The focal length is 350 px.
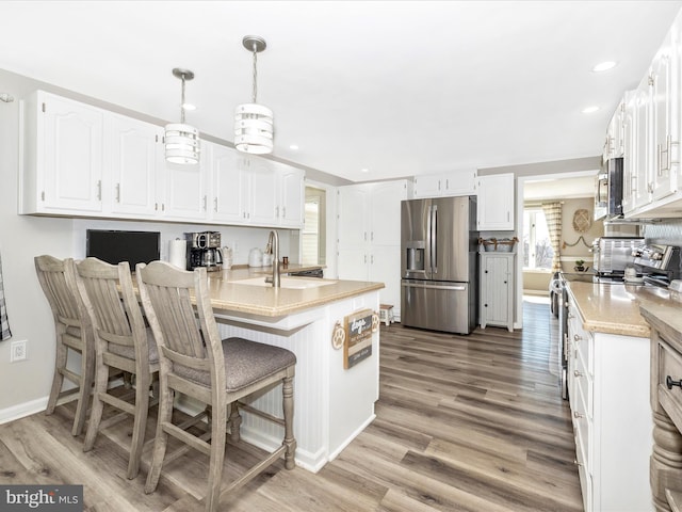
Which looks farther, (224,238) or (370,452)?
(224,238)

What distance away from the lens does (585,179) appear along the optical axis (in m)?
6.12

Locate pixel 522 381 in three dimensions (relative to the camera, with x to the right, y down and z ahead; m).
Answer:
(1.58, 1.09, 3.01)

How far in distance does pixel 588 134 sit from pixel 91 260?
14.7 ft

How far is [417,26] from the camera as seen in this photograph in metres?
1.86

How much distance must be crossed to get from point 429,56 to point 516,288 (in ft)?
12.0

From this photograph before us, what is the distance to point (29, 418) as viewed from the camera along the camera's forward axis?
2.34 m

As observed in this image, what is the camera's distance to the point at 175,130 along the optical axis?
216cm

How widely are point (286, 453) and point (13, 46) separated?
9.45 ft

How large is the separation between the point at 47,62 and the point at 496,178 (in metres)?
4.79

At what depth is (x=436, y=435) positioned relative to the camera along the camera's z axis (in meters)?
2.16

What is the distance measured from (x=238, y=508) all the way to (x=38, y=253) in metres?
2.26

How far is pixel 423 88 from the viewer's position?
8.46 ft

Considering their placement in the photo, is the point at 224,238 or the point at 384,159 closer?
the point at 224,238

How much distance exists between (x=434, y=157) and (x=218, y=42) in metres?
3.14

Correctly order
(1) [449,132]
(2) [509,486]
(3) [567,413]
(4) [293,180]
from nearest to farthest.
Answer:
(2) [509,486] → (3) [567,413] → (1) [449,132] → (4) [293,180]

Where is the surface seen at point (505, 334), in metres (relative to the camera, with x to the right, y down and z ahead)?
(2.20, 1.05, 4.61)

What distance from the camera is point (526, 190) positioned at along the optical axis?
23.2 ft

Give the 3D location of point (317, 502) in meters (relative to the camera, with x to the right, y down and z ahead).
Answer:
(-0.11, 1.13, 1.59)

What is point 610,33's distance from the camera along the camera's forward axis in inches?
75.4

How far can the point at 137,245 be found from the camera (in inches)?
118

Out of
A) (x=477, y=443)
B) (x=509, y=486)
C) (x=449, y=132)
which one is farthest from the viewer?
(x=449, y=132)
